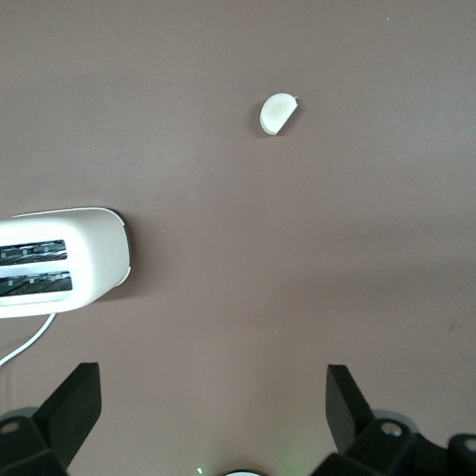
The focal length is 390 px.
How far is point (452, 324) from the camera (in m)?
0.652
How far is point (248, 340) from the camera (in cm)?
66.8
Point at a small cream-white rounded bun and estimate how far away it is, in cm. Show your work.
Pixel: (277, 109)
Edge pixels: (263, 129), (288, 94)
Size in pixels = √((288 - 263)² + (129 - 94)²) = 43 px
Physical size ≈ 6.4 cm
Distance = focal length × physical size / size in pixels = 390 × 6.4 / 43 = 58.0 cm
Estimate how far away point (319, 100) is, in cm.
60.8
